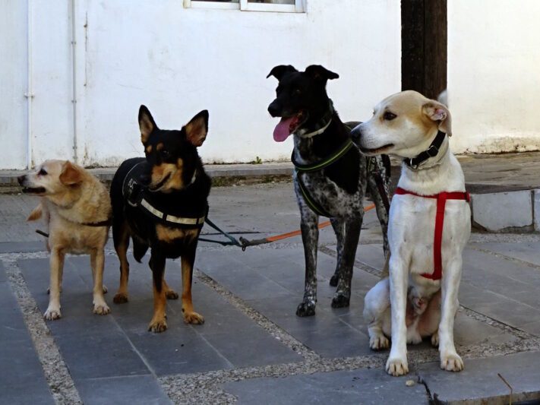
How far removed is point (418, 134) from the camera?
382 centimetres

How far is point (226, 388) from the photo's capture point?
3746mm

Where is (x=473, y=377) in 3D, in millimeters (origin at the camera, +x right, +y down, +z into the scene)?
(918, 787, 3802)

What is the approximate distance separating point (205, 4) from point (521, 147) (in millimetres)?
5212

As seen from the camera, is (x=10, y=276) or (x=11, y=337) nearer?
(x=11, y=337)

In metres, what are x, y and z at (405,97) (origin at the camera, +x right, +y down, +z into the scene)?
(0.62, -0.48, 3.87)

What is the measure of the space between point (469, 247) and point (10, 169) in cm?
585

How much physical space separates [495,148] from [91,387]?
32.0 ft

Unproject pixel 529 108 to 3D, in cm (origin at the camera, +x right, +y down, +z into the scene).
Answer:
(387, -140, 1257)

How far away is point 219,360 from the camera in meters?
4.14

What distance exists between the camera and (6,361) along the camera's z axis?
4.11 meters

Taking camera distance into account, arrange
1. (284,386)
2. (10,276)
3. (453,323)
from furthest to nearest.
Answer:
(10,276) → (453,323) → (284,386)

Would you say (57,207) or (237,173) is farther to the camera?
(237,173)

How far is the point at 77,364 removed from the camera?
408cm

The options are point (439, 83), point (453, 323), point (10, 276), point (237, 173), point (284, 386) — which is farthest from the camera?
point (237, 173)

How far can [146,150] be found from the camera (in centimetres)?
463

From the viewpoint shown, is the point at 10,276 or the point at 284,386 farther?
the point at 10,276

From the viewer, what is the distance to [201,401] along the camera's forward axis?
11.8 ft

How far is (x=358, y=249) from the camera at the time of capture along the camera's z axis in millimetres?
6689

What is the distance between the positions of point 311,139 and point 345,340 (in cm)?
124

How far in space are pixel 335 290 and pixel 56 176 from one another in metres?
1.91

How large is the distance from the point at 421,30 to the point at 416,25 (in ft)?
0.22

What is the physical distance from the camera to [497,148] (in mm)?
12469
